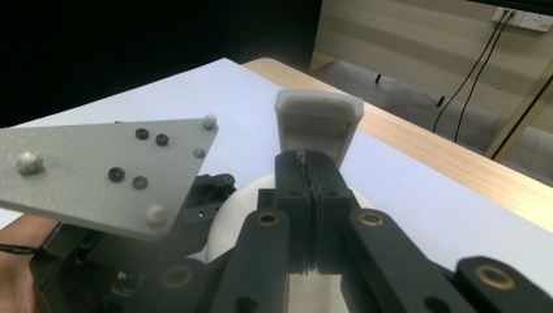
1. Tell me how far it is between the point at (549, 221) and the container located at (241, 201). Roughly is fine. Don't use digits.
Three hundred fifty-two millimetres.
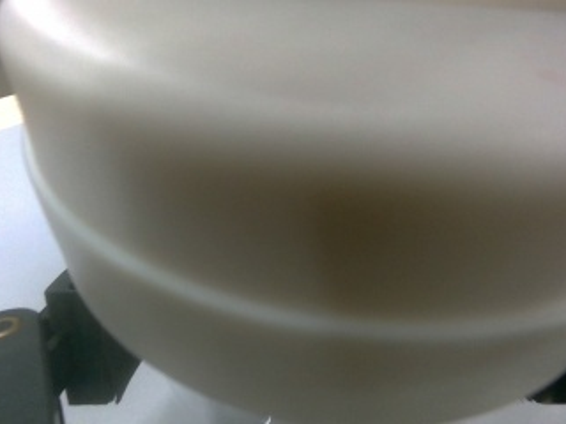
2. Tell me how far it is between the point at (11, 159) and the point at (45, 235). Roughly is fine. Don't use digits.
Seventy-four millimetres.
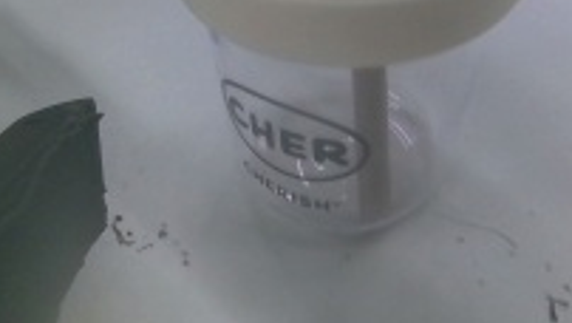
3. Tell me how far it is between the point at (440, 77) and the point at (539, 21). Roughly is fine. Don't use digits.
Fifty-four millimetres.
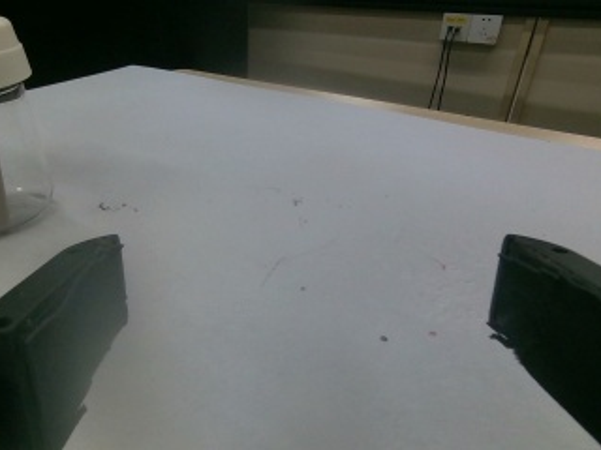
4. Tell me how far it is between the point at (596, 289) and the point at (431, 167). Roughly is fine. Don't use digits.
Two hundred eighty-one millimetres.
